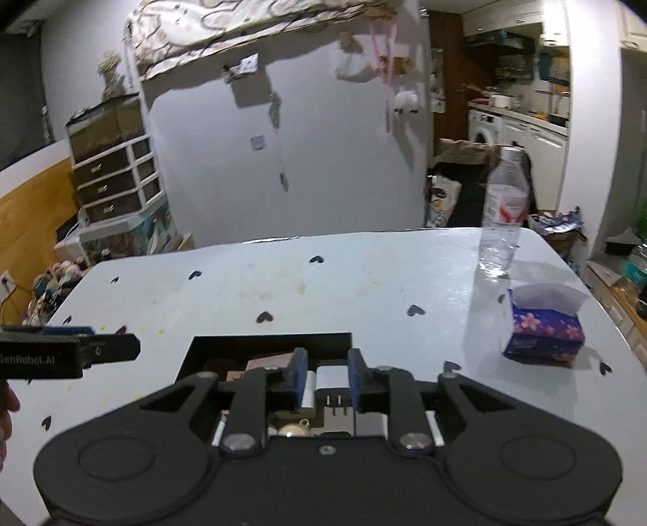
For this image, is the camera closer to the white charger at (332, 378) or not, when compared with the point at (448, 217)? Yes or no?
yes
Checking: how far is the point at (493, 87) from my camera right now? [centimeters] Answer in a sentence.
The range from the camera to the point at (493, 87) is 244.9 cm.
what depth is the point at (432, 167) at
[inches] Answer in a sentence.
The range from the camera to the point at (432, 167) is 43.1 in.
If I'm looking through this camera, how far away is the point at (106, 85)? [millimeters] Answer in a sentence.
The camera sees the point at (106, 85) at a depth of 769 mm.
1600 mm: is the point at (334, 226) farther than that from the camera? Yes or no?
no
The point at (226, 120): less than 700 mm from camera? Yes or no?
no
